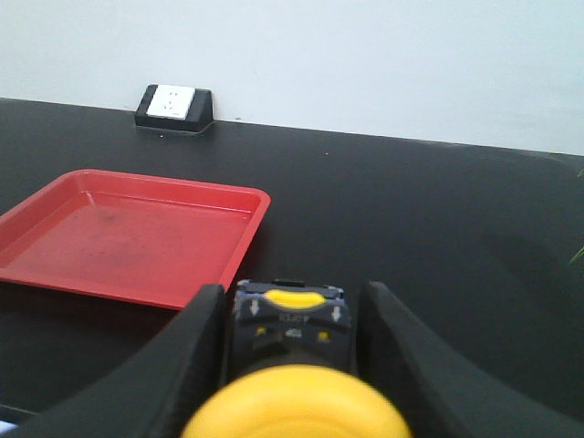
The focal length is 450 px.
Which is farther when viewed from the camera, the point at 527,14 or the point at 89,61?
the point at 89,61

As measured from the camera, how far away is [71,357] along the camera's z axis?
441mm

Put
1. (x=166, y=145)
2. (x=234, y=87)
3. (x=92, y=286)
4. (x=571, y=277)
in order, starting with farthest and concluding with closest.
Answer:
1. (x=234, y=87)
2. (x=166, y=145)
3. (x=571, y=277)
4. (x=92, y=286)

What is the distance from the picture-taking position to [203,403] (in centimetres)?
6.7

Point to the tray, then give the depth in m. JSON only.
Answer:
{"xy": [129, 237], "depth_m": 0.611}

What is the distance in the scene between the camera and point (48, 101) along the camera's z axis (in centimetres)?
111.0

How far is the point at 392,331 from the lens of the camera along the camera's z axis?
9.3 cm

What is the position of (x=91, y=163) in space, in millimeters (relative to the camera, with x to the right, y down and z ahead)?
(-357, -74, 815)

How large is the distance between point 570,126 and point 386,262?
578 millimetres

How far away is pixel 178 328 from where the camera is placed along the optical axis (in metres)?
0.09

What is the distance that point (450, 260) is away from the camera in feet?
1.94

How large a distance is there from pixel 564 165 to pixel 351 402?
0.95 metres

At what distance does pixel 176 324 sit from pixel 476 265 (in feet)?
1.83

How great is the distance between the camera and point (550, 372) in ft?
1.44

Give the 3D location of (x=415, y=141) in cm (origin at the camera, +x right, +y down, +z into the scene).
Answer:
(26.3, -13.4, 95.5)

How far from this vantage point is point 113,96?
106.8 centimetres

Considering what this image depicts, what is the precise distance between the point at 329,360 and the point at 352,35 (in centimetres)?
89.5

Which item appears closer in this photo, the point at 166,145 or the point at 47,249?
the point at 47,249
